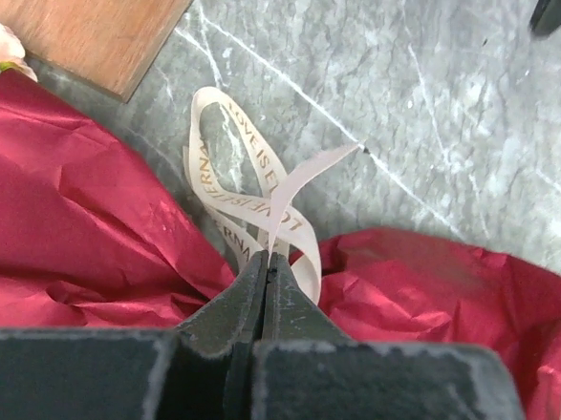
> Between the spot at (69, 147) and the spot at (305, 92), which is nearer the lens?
Comparing how far the spot at (305, 92) and the spot at (69, 147) are from the camera, the nearer is the spot at (69, 147).
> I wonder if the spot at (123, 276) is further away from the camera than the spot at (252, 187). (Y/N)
N
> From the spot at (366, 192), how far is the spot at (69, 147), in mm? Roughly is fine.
The direct distance between the spot at (366, 192) and the spot at (69, 147) works out to 184 mm.
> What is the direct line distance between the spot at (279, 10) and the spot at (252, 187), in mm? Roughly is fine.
The actual distance between the spot at (279, 10) and the spot at (252, 187) is close to 135 mm.
